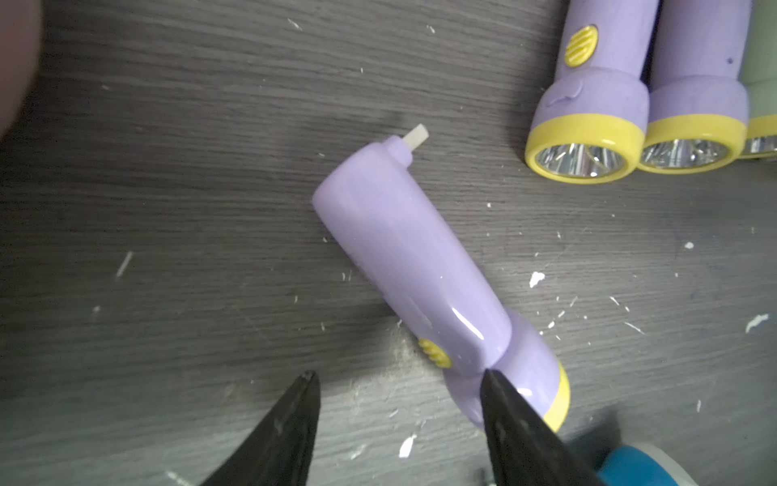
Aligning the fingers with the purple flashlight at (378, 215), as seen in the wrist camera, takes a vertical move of 0.055 m up.
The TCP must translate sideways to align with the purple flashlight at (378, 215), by 0.005 m to the left.
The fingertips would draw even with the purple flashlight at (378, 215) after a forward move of 0.015 m.
